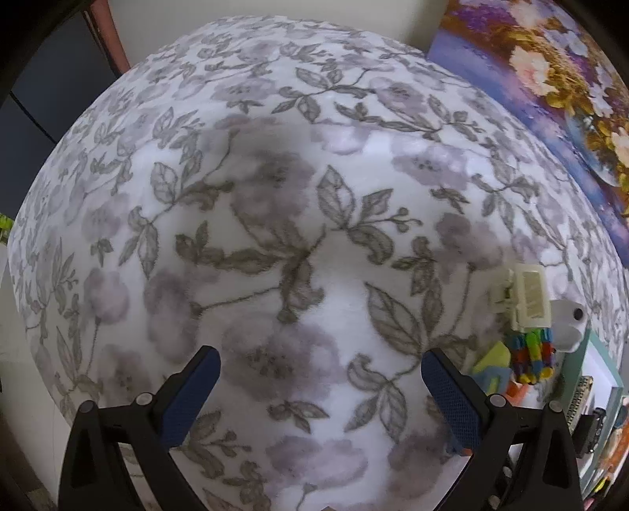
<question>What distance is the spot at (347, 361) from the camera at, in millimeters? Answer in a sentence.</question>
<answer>From where the picture was taken, the spot at (347, 361) is about 140 mm away.</answer>
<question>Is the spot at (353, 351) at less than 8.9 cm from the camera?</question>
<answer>no</answer>
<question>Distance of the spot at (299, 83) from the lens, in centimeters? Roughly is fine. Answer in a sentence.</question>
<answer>From the lens, the spot at (299, 83) is about 19 cm away.</answer>
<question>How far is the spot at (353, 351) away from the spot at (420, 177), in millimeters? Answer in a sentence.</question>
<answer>The estimated distance from the spot at (420, 177) to the spot at (353, 351) is 142 mm.</answer>
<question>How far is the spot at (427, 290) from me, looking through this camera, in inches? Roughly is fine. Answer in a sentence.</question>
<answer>The spot at (427, 290) lies at roughly 6 in from the camera.</answer>
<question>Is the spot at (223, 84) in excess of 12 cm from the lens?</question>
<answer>yes</answer>
